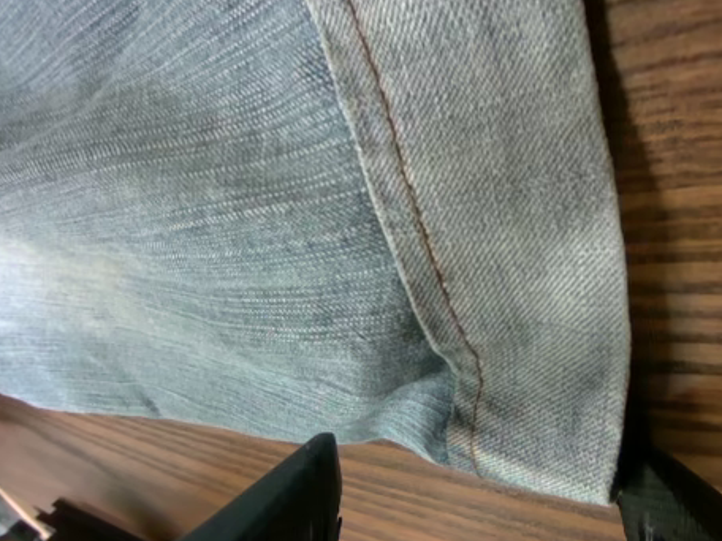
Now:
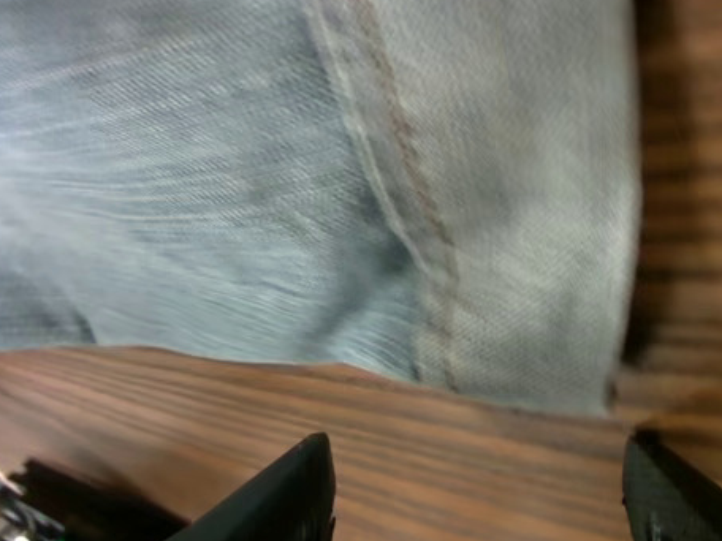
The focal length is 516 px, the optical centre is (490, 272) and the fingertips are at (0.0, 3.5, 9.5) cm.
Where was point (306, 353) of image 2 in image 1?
[352, 435]
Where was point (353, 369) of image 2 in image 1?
[392, 445]
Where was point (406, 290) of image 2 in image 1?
[439, 385]
